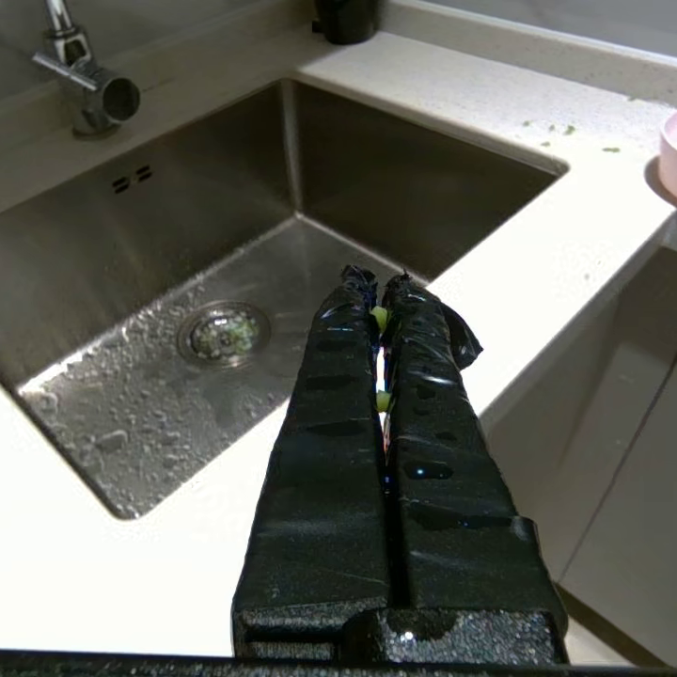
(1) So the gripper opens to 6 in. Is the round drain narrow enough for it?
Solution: yes
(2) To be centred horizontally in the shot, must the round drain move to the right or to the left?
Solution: right
